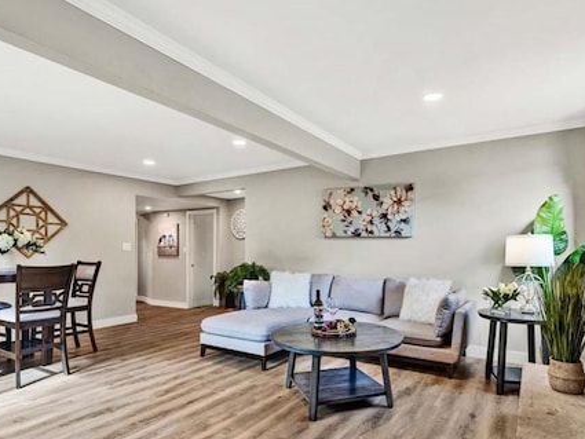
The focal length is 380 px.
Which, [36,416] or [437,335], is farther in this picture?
[437,335]

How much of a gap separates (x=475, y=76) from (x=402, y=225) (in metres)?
2.07

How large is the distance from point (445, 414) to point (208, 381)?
195 centimetres

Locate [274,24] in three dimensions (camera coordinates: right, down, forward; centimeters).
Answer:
(-9, -109, 228)

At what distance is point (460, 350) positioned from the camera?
3.46m

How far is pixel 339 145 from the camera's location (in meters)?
4.48

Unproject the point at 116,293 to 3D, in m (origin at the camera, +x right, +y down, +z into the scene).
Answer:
(-2.74, 1.18, 6.10)

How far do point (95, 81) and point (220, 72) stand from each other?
99 centimetres

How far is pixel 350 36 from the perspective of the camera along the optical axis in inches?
93.2

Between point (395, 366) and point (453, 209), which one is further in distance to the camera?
point (453, 209)

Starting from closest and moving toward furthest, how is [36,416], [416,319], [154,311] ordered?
[36,416] < [416,319] < [154,311]

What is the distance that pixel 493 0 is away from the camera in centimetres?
201

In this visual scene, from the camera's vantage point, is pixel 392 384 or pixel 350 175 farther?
pixel 350 175

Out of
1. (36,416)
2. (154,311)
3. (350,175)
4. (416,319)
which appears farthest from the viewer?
(154,311)

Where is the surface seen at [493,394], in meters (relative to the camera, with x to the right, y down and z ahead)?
(1.60, 1.39, 2.88)

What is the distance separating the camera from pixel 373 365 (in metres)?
3.69

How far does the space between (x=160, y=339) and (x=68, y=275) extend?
172cm

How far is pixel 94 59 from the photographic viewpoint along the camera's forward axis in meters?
2.13

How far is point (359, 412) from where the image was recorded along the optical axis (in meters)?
2.62

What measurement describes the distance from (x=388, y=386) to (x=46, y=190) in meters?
5.12

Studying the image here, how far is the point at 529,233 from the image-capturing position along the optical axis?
379 cm

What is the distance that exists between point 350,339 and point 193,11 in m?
2.35

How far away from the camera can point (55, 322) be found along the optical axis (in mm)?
3614
